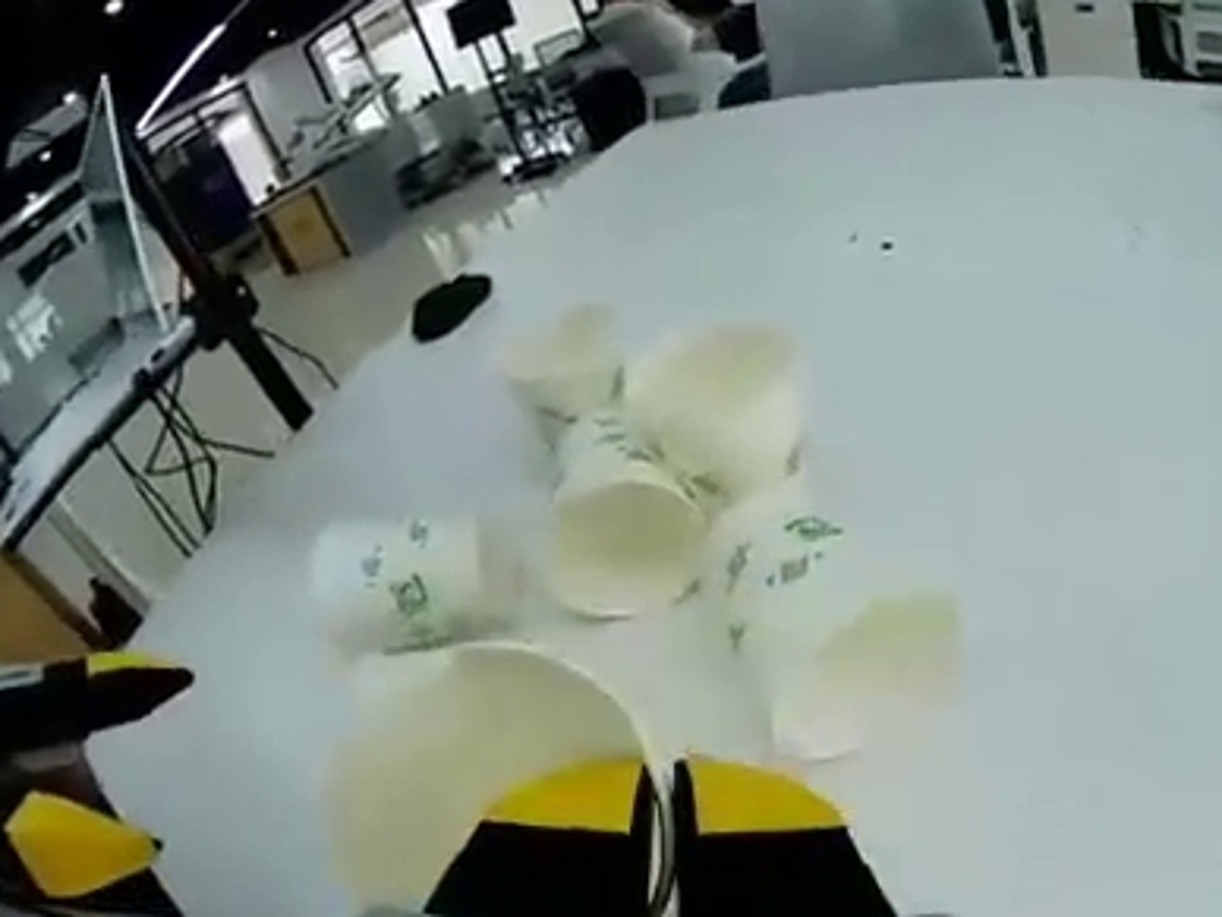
Suppose the image is mirrored top-to-bottom; is the large cup near (848,650) then positioned higher in it than the paper cup near (713,398)?
=> Yes.
Would the large cup near (848,650) get closer to the centre if the camera's view shifted left?
=> No.
